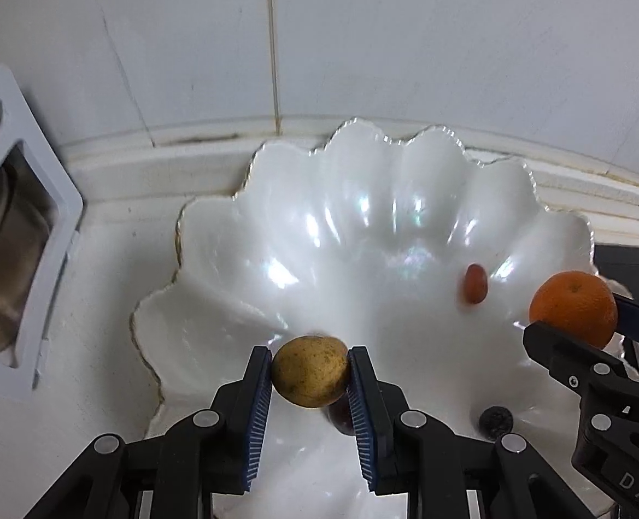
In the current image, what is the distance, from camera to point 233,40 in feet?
0.575

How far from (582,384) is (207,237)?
0.611 feet

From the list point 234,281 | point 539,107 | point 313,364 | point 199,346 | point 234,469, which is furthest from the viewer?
point 539,107

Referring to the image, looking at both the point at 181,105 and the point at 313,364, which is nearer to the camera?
the point at 313,364

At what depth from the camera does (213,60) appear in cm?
18.7

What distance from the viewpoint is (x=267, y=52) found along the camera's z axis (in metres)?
0.185

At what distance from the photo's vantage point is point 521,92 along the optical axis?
0.201 m

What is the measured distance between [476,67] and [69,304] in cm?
35.2

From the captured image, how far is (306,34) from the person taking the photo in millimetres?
176

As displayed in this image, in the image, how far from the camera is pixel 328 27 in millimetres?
172

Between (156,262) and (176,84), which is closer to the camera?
(176,84)

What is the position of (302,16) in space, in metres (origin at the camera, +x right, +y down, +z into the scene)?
(-0.009, -0.148, 0.164)

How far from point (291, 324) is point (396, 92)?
0.174 m

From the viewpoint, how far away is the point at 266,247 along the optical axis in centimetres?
19.6

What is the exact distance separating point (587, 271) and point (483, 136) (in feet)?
0.447

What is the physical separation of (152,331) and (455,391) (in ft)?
0.568

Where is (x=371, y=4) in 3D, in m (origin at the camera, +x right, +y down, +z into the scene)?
(0.033, -0.153, 0.157)

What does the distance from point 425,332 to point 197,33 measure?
0.241 meters

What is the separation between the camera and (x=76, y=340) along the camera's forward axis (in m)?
0.195

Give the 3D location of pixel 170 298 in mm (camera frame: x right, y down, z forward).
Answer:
(-71, 18, 148)

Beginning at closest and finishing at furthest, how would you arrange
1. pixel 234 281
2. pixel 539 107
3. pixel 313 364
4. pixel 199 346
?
pixel 313 364
pixel 199 346
pixel 234 281
pixel 539 107

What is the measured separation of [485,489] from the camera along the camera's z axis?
2.35 inches

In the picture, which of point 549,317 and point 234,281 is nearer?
point 549,317
